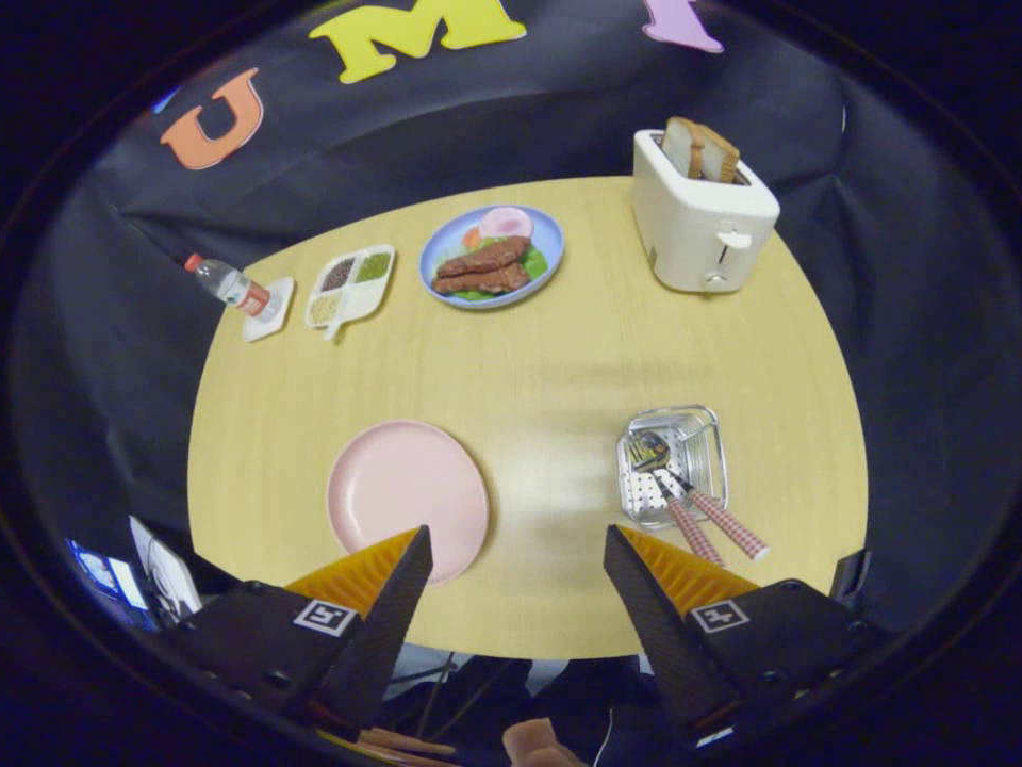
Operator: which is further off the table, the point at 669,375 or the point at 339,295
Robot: point at 339,295
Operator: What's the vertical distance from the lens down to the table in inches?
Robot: 14.4
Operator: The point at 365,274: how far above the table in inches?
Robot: 0.7
